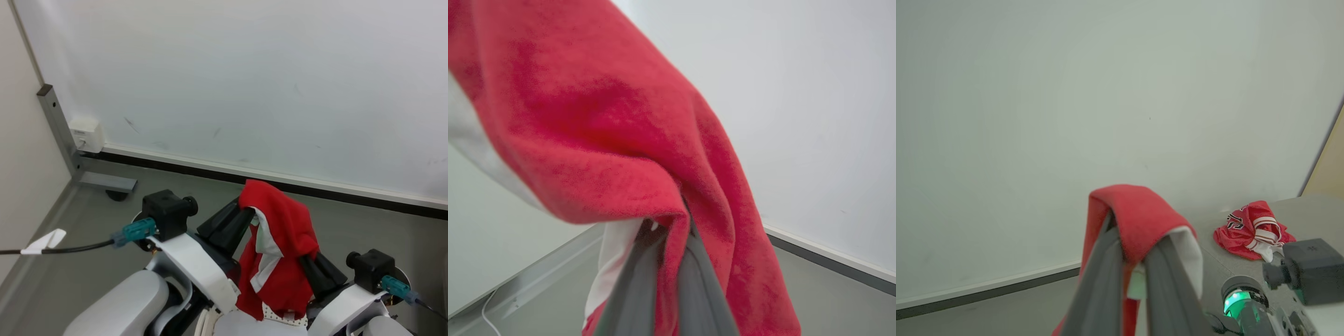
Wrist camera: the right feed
### Tell me the distance between the camera and the jersey at [1250, 230]. Report lengths in m.
0.553 meters

### For my lab report, what is the width of the jersey at [1250, 230] (m)?
0.133 meters

